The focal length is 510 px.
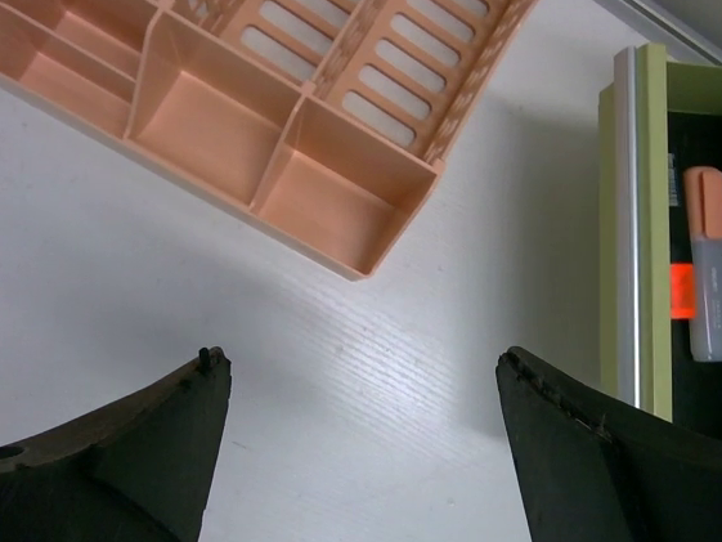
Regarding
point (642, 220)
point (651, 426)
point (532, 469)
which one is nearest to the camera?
point (651, 426)

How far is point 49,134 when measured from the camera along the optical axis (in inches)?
12.48

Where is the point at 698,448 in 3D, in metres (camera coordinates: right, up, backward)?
(0.049, -0.026, -0.072)

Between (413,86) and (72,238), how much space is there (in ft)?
0.813

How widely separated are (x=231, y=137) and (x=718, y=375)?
0.332 m

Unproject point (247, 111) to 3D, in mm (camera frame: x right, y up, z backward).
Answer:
(-70, 99, -317)

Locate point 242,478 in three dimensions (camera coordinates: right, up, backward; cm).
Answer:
(-7.6, -13.3, -32.2)

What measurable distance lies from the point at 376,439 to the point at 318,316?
0.093 metres

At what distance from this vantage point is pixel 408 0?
370 mm

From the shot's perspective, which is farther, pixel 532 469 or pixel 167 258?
pixel 167 258

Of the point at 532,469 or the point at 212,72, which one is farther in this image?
the point at 212,72

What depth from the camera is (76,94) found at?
0.309 metres

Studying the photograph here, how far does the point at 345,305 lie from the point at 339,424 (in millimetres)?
79

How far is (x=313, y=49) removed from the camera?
1.152 feet

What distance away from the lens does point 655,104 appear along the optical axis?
25.2cm

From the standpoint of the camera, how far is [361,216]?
0.347 m

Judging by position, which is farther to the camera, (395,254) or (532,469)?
(395,254)

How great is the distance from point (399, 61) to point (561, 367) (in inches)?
9.99

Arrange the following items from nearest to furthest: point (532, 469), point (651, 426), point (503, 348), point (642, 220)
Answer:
1. point (651, 426)
2. point (532, 469)
3. point (642, 220)
4. point (503, 348)

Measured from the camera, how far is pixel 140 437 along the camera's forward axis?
0.090m

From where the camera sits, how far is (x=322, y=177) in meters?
0.344

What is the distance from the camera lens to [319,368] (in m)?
0.338

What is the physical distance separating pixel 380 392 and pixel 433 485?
0.076 meters
